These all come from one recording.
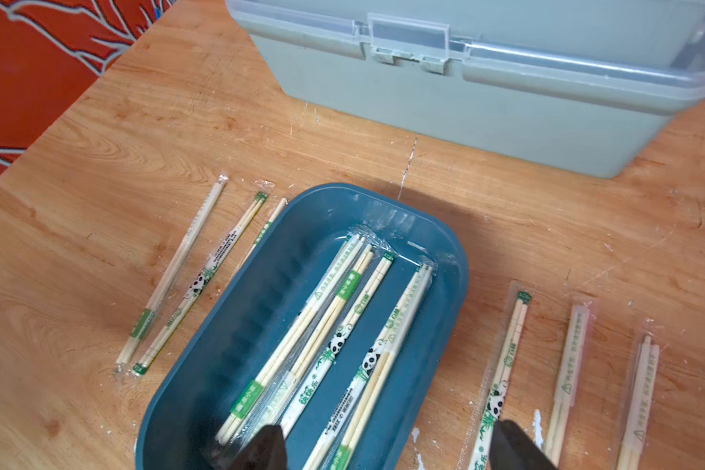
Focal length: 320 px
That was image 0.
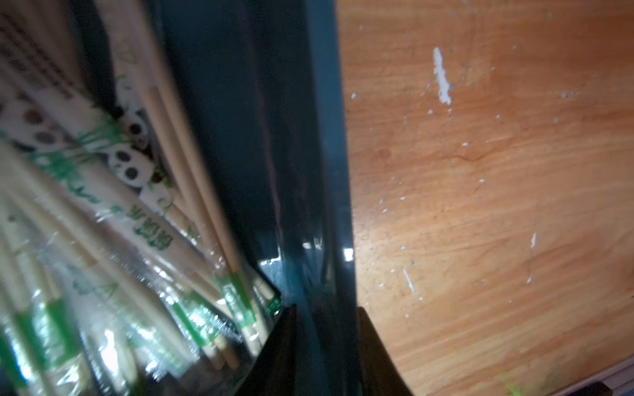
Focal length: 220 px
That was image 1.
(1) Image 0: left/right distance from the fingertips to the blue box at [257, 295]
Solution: 5 inches to the left
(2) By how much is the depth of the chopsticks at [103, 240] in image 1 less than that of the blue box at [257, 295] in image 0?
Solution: 8 inches
